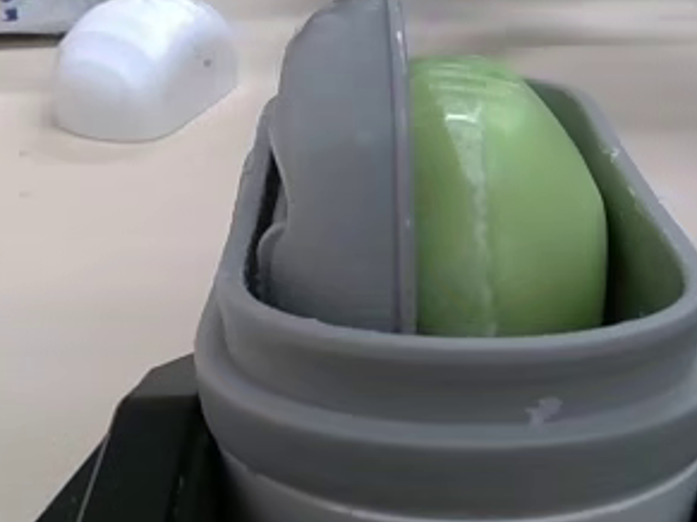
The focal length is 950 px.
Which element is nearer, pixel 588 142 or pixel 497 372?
pixel 497 372

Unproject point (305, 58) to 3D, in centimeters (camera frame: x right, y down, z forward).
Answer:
(-0.3, -1.7, 8.0)

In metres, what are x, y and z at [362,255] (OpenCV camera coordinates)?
(0.001, 0.000, 0.072)

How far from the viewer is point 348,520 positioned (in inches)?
2.68

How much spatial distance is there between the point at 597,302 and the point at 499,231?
12 mm

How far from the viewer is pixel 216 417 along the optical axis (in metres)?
0.072

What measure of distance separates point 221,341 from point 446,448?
0.065 ft

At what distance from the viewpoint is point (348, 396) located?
66 mm

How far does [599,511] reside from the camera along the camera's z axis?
0.219 feet

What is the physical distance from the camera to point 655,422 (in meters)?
0.066

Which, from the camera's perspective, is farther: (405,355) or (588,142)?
(588,142)

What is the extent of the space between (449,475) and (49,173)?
0.268 meters

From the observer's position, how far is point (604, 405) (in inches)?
2.57

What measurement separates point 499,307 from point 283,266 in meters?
0.017

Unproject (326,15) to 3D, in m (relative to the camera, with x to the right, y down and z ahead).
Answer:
(-0.002, -0.021, 0.083)

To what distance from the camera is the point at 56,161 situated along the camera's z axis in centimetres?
31.5

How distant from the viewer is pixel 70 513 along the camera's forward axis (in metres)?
0.067

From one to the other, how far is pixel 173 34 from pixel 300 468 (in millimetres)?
274

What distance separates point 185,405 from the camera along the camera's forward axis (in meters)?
0.077
